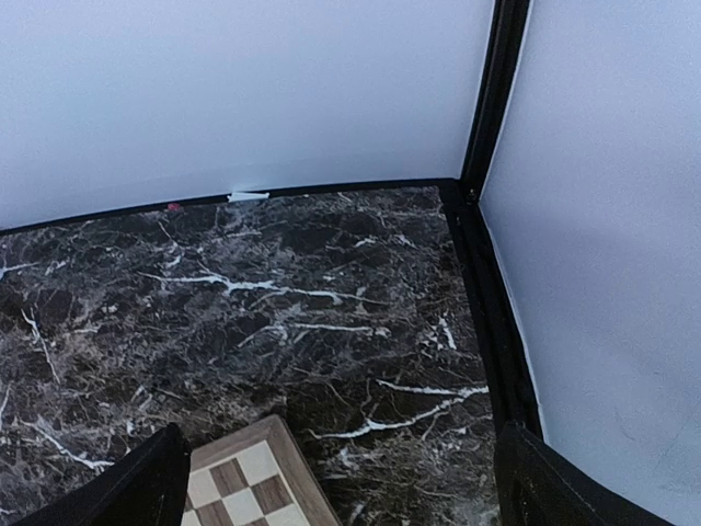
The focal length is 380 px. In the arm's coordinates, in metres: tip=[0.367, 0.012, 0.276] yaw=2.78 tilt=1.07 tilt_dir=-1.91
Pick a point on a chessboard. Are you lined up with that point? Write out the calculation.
Chessboard: pixel (252, 479)
Going straight down, the gripper lands at: (352, 487)
Error right in the picture: about -0.089 m
Error up in the picture: about 0.004 m
Picture right, in the arm's axes = (cos(yaw), sin(yaw)) = (cos(2.78), sin(2.78)) = (-0.935, 0.354)
Picture up, in the arm's axes = (-sin(yaw), cos(yaw)) = (-0.354, -0.935)
Move = error right * picture right + error up * picture up = -0.089 * (-0.935, 0.354) + 0.004 * (-0.354, -0.935) = (0.082, -0.035) m
Goal = tip + move = (0.367, 0.012) + (0.082, -0.035) = (0.449, -0.023) m
Length of the move = sqrt(0.082^2 + (-0.035)^2) = 0.089 m
Lined up (within 0.02 m)? 0.089 >= 0.02, so no
